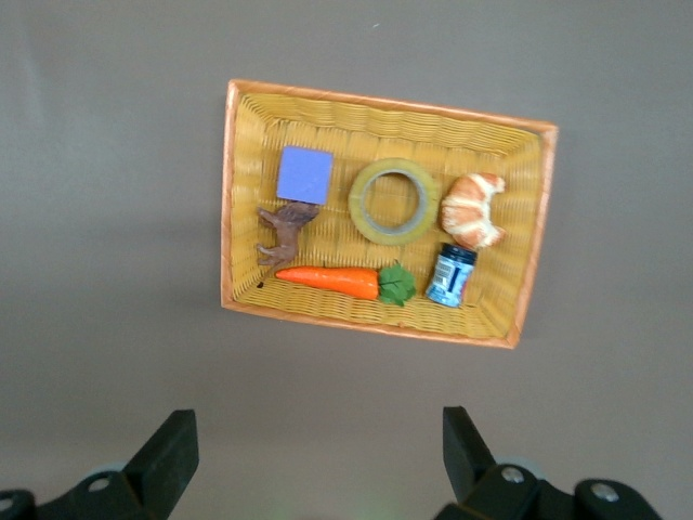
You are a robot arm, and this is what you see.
Prompt: What's the z-distance of the spot at 497,43 from the camera?
A) 52.6 centimetres
B) 83.4 centimetres
Response: A)

Prompt: So how far away from us is the spot at 312,151 in this picture?
A) 27.6 centimetres
B) 50.5 centimetres
C) 92.4 centimetres
D) 169.1 centimetres
Response: B)

Prompt: What is the direct line distance between the spot at 497,493 and the spot at 139,351?
A) 92.0 centimetres
B) 63.8 centimetres
Response: B)

Prompt: Is the spot at 139,351 further back in the scene than the spot at 538,181?
A) Yes
B) No
Response: A)

